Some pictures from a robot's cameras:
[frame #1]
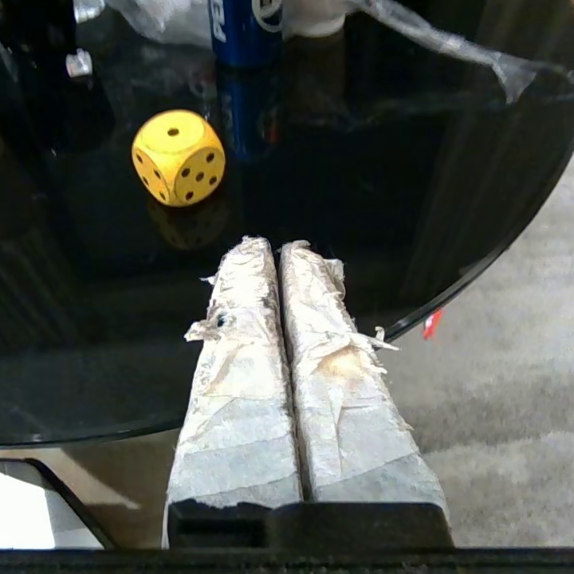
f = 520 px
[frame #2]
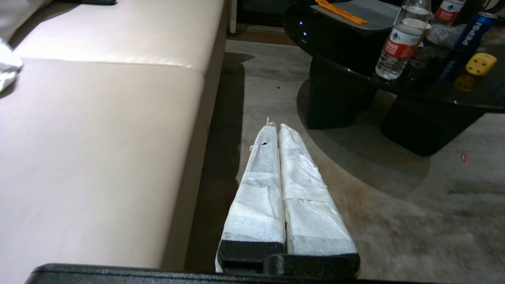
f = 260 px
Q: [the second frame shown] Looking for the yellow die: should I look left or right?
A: Right
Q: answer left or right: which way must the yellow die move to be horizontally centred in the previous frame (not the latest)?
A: Right
